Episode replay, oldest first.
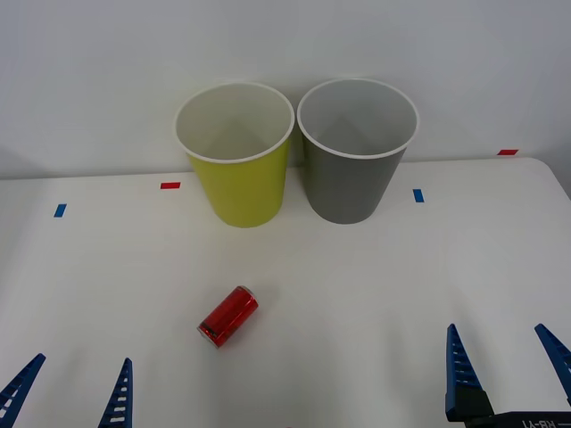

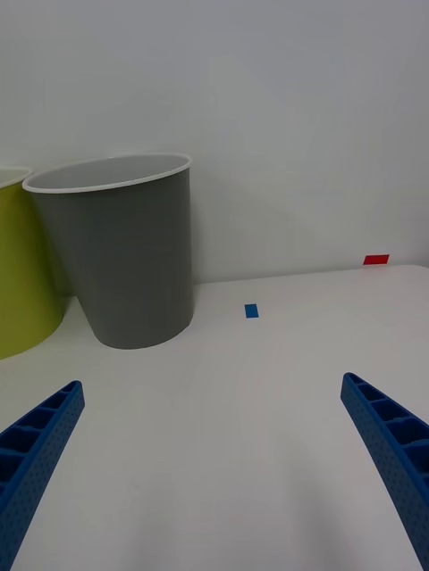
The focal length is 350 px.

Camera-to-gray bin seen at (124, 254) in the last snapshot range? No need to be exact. ~425 millimetres
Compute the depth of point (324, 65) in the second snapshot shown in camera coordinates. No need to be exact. ~454 millimetres
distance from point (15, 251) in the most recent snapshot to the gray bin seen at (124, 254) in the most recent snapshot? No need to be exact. ~180 millimetres
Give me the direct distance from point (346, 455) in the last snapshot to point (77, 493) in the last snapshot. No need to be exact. ~253 millimetres
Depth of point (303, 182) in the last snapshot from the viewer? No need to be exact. ~539 millimetres
